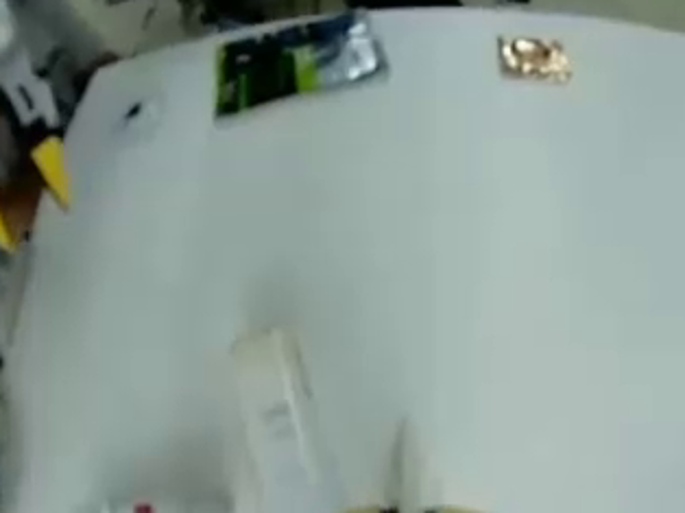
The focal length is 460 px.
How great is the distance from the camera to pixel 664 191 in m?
0.288

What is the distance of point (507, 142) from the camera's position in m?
0.327

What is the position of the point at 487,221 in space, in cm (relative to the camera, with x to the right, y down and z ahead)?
(9.9, -2.5, 30.1)

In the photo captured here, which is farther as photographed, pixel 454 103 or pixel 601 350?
pixel 454 103

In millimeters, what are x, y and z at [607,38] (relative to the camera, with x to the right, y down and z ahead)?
(255, -232, 367)

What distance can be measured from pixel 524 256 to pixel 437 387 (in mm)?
105

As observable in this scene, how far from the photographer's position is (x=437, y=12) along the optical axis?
409 millimetres

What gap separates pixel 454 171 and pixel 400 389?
6.35 inches

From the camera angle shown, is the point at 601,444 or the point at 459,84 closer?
the point at 601,444

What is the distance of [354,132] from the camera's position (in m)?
0.353

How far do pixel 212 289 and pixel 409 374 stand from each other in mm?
150

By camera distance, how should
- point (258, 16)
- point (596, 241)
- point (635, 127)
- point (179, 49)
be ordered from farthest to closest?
1. point (258, 16)
2. point (179, 49)
3. point (635, 127)
4. point (596, 241)

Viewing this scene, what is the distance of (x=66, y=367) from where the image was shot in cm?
31.5

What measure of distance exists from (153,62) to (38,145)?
250 mm

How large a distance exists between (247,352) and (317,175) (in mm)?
147

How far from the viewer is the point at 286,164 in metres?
0.351

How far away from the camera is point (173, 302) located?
31.8 cm

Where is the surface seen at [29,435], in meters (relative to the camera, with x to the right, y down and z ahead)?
(-0.273, 0.138, 0.297)

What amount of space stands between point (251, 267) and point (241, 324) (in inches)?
1.62

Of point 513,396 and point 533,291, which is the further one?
point 533,291

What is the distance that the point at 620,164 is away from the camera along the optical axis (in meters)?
0.304

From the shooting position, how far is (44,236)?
14.88 inches

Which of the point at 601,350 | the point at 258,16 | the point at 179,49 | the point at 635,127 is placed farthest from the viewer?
the point at 258,16
